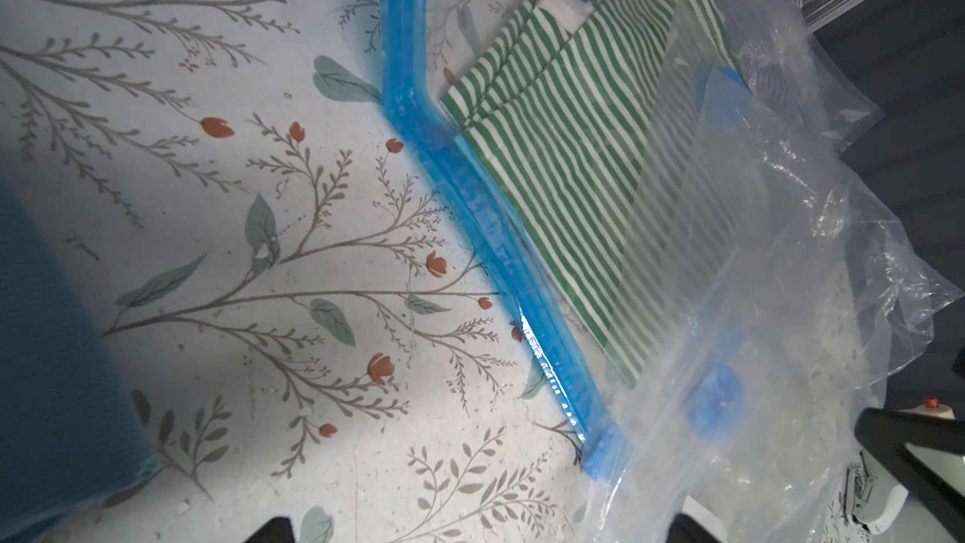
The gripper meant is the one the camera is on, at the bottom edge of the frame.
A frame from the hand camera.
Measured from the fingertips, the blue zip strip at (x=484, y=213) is 13.8 centimeters away.
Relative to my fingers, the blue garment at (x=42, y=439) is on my left.
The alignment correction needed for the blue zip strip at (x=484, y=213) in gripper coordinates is 0.3 centimeters right and 4.8 centimeters up.
